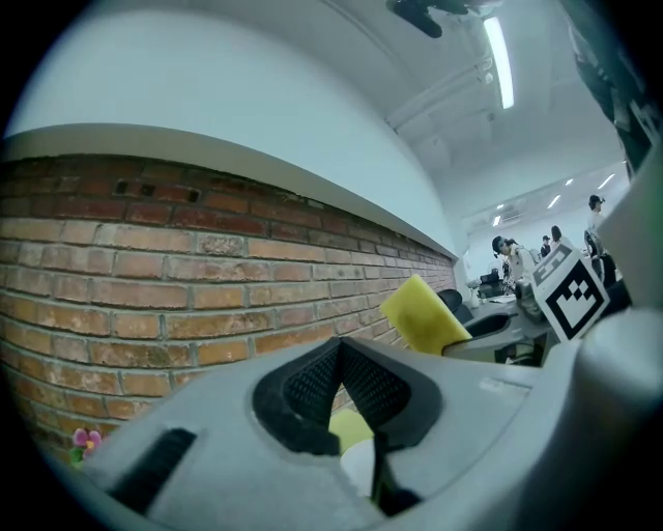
Estimate depth: the surface at (385, 148). About 34.4 inches
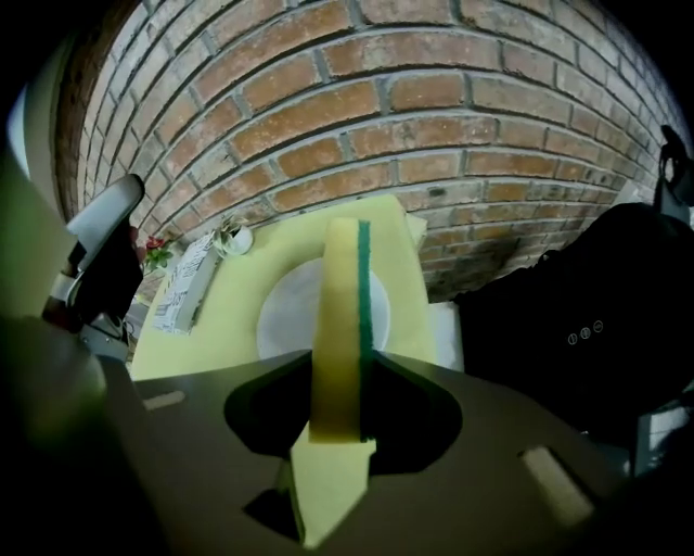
Estimate depth: the surface at (287, 156). About 8.7 inches
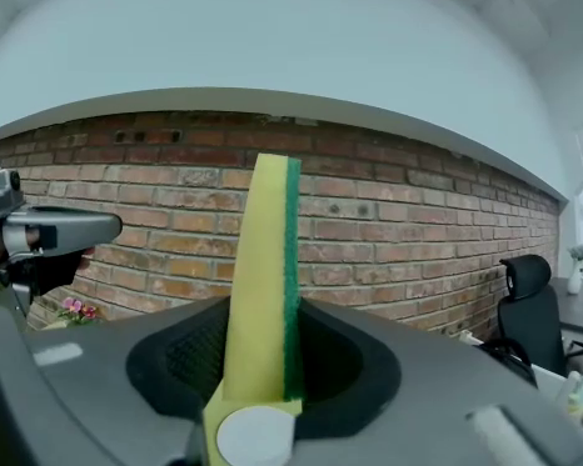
Estimate depth: the surface at (141, 138). About 15.6 inches
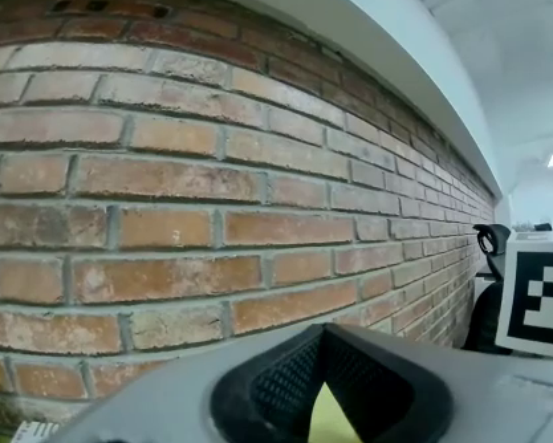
Estimate depth: the surface at (320, 236). About 12.7 inches
